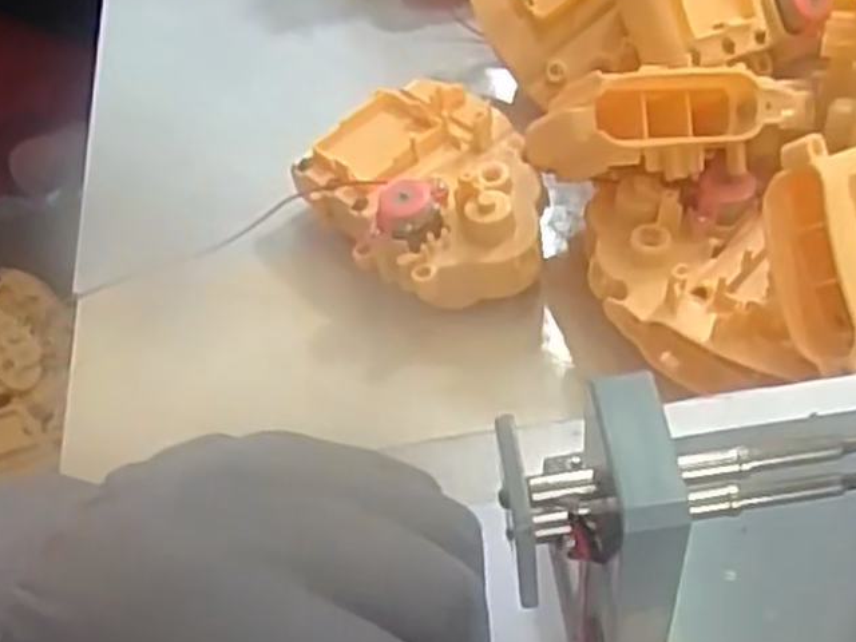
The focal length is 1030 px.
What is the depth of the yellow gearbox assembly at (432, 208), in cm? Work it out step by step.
Edges: (297, 190), (543, 190)
Physical size ~ 8.9 cm
Size in pixels = 543 - 297 = 246 px
Depth = focal length * physical size / size in pixels = 1030 * 8.9 / 246 = 37.3 cm
